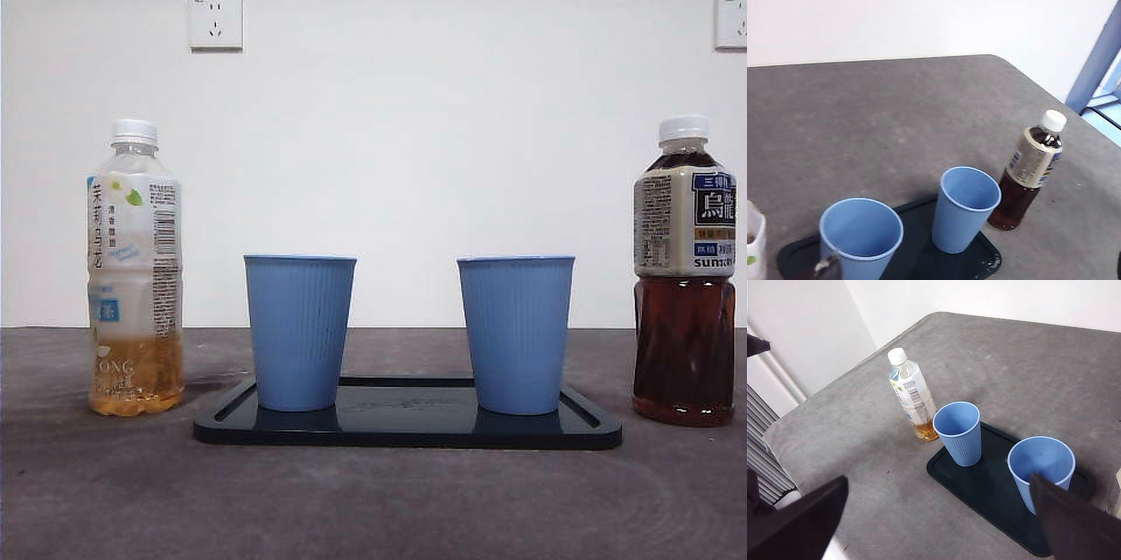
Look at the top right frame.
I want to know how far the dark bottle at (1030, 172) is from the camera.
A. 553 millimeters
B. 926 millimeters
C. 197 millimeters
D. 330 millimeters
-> A. 553 millimeters
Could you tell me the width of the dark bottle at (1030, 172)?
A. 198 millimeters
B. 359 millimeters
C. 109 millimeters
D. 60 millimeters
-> D. 60 millimeters
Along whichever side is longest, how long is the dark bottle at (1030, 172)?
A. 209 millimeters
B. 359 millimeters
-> A. 209 millimeters
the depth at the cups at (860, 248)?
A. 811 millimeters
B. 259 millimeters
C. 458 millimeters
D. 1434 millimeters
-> C. 458 millimeters
